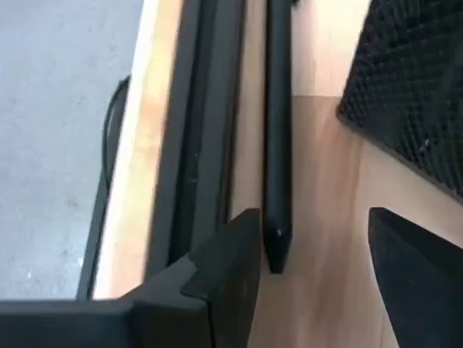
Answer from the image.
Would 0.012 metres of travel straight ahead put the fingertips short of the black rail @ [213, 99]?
yep
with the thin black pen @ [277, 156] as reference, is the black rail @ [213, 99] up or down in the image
up
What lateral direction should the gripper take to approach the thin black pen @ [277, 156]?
left
